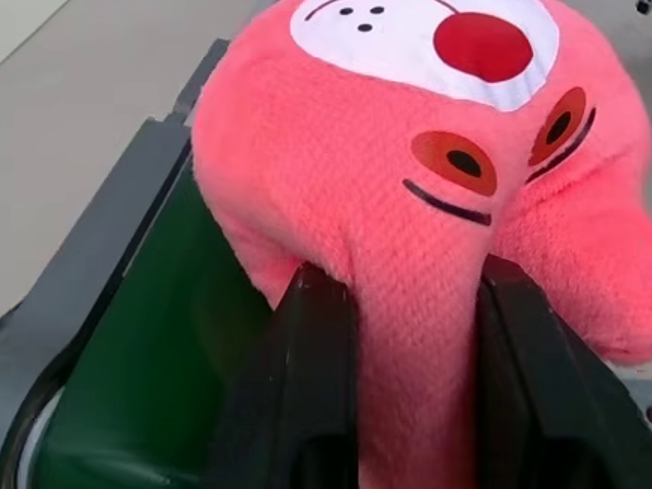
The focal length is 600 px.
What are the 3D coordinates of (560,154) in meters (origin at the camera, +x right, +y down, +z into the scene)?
(0.040, -0.015, 0.098)

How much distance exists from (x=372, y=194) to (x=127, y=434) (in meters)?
0.059

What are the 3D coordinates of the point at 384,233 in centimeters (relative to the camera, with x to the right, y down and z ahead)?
(0.8, -0.1, 7.6)

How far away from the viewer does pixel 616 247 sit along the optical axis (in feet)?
0.309

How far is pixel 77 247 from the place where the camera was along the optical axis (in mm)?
120

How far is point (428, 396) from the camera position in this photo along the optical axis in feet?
0.247

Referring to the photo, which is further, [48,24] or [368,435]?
[48,24]

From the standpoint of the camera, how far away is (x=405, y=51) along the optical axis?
0.296 ft

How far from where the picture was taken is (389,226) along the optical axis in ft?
0.249

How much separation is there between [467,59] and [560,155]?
0.024 metres

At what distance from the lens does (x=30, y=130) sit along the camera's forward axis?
0.227m

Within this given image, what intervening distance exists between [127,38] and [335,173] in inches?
8.87

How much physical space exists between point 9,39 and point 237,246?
22.1 cm

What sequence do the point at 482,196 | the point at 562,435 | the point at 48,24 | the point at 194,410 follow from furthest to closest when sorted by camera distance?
1. the point at 48,24
2. the point at 194,410
3. the point at 482,196
4. the point at 562,435

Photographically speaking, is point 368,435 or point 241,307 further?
point 241,307

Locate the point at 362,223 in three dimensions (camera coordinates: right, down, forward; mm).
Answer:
(5, -3, 77)

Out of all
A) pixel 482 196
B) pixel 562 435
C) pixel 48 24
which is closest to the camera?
pixel 562 435

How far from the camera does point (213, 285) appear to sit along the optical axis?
119mm

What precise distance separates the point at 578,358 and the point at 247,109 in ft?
0.194

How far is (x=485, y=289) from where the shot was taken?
8.0cm

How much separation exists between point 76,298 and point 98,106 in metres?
0.149

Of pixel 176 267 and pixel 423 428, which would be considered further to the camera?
pixel 176 267

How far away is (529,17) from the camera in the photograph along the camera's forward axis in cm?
10.2
